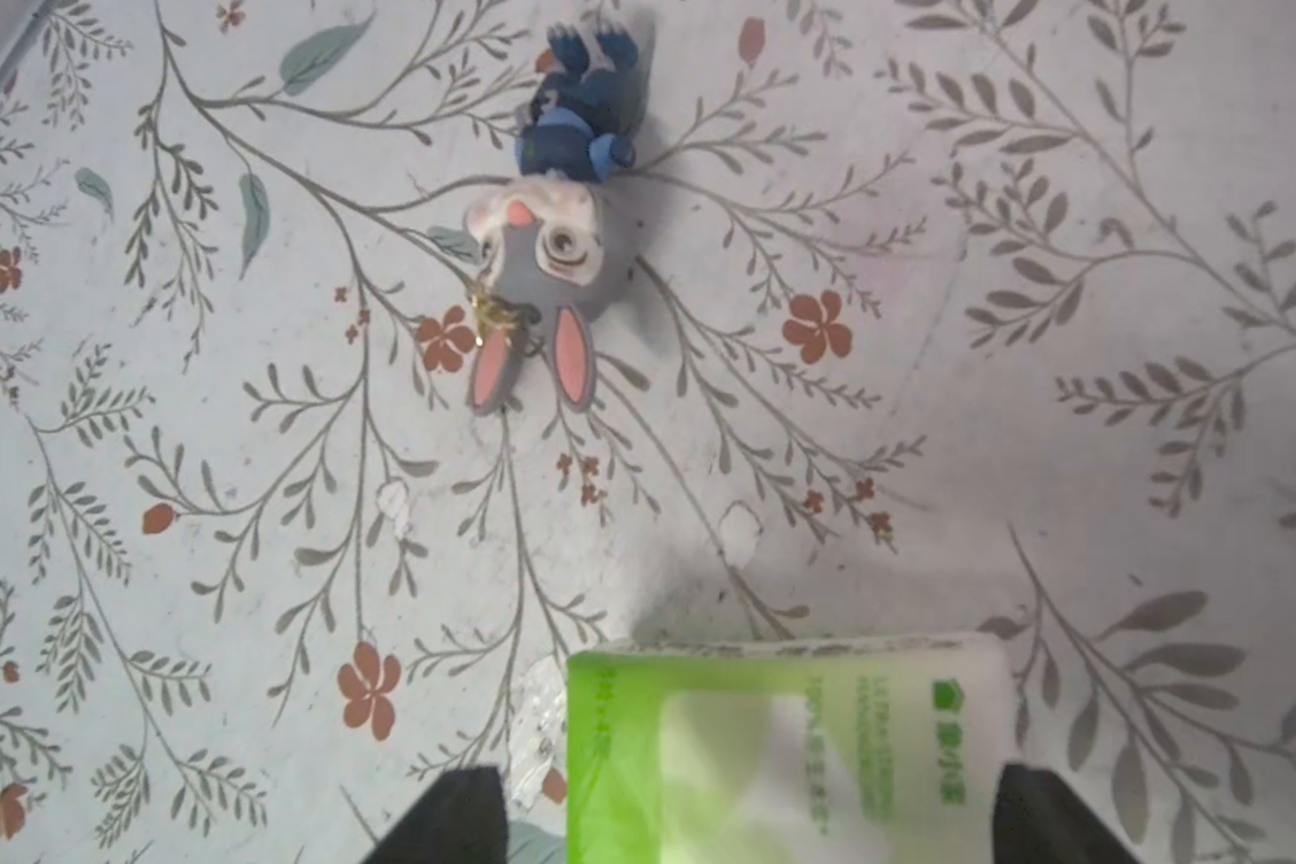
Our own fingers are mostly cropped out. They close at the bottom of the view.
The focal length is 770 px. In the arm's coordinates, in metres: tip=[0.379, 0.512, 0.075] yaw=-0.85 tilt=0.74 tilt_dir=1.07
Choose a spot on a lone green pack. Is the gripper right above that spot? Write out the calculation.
Lone green pack: at (788, 839)
Where the gripper would land: (794, 776)
Offset right in the picture ~ -0.001 m
Offset up in the picture ~ -0.009 m
Picture right, in the arm's axes = (cos(yaw), sin(yaw)) = (cos(-0.85), sin(-0.85)) = (0.660, -0.751)
Picture up, in the arm's axes = (-sin(yaw), cos(yaw)) = (0.751, 0.660)
Move = offset right * picture right + offset up * picture up = -0.001 * (0.660, -0.751) + (-0.009) * (0.751, 0.660) = (-0.007, -0.005) m
Target = tip + move = (0.379, 0.512) + (-0.007, -0.005) = (0.372, 0.507) m
Length of the move = sqrt((-0.007)**2 + (-0.005)**2) = 0.009 m
Lined up (within 0.02 m)? 0.009 < 0.02, so yes
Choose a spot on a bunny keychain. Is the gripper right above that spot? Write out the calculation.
Bunny keychain: at (547, 229)
Where the gripper would land: (794, 776)
Offset right in the picture ~ -0.047 m
Offset up in the picture ~ 0.087 m
Picture right, in the arm's axes = (cos(yaw), sin(yaw)) = (cos(-0.85), sin(-0.85)) = (0.660, -0.751)
Picture up, in the arm's axes = (-sin(yaw), cos(yaw)) = (0.751, 0.660)
Move = offset right * picture right + offset up * picture up = -0.047 * (0.660, -0.751) + 0.087 * (0.751, 0.660) = (0.034, 0.093) m
Target = tip + move = (0.379, 0.512) + (0.034, 0.093) = (0.413, 0.605) m
Length of the move = sqrt(0.034**2 + 0.093**2) = 0.099 m
Lined up (within 0.02 m)? 0.099 >= 0.02, so no
